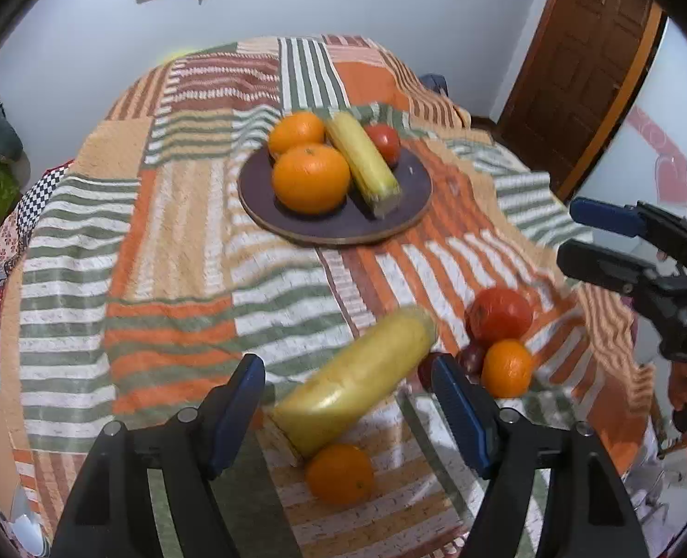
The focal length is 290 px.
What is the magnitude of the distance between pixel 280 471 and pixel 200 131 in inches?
14.90

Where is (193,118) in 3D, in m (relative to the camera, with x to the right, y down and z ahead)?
(-0.206, -0.220, 0.303)

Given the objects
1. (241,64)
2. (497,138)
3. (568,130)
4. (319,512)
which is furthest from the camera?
(497,138)

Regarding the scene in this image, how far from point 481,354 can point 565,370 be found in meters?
0.080

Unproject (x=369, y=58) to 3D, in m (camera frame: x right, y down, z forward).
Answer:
(0.052, -0.474, 0.476)

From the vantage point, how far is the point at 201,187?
27.2 centimetres

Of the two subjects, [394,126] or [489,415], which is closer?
[489,415]

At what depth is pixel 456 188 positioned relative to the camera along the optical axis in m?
0.281

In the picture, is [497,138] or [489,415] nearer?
[489,415]

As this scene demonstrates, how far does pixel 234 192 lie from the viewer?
248 millimetres

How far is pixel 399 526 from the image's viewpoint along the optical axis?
0.103m

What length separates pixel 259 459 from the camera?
0.128 m

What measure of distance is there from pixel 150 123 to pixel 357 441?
0.442 m

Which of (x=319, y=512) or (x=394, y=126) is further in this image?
(x=394, y=126)

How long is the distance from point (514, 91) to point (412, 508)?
2.410 m

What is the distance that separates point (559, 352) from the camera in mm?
171

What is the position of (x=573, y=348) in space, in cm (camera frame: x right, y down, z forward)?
(18.9, 5.6, 17.2)

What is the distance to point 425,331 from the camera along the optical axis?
0.154 meters

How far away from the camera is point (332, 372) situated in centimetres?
13.8

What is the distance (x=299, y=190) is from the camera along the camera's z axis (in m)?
0.220

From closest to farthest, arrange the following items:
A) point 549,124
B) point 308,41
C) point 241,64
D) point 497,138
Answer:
point 241,64, point 308,41, point 549,124, point 497,138

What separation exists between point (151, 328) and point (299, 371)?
4.41 inches

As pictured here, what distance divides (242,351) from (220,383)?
30mm
